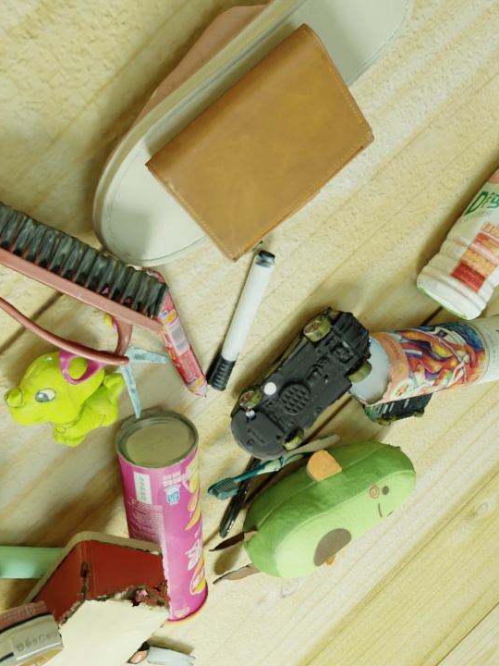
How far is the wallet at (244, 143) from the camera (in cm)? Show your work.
Edges: (187, 215), (342, 78)
Actual span ≈ 13.6 cm
Span in pixels = √((342 - 187)² + (215 - 78)²) = 207 px
Focal length ≈ 850 px
Depth = focal length × actual span / span in pixels = 850 × 13.6 / 207 = 55.8 cm
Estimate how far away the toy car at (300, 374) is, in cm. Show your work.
Edges: (359, 321), (243, 449)
Actual span ≈ 15.7 cm
Span in pixels = √((359 - 243)² + (449 - 321)²) = 173 px
Depth = focal length × actual span / span in pixels = 850 × 15.7 / 173 = 77.1 cm
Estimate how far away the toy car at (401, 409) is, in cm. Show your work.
Edges: (362, 409), (431, 396)
Actual span ≈ 7.3 cm
Span in pixels = √((431 - 362)² + (409 - 396)²) = 70 px
Depth = focal length × actual span / span in pixels = 850 × 7.3 / 70 = 88.6 cm
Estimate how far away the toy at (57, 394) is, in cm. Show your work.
Edges: (10, 388), (113, 423)
Actual span ≈ 8.3 cm
Span in pixels = √((113 - 10)² + (423 - 388)²) = 109 px
Depth = focal length × actual span / span in pixels = 850 × 8.3 / 109 = 64.7 cm
